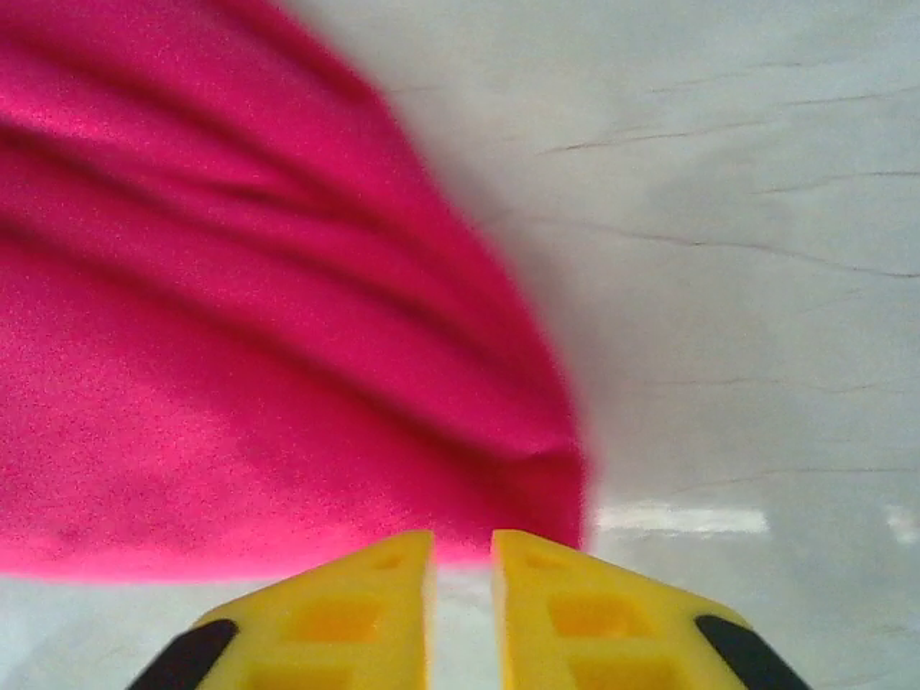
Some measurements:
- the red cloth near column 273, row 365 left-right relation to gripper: left
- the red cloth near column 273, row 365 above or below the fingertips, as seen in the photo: above
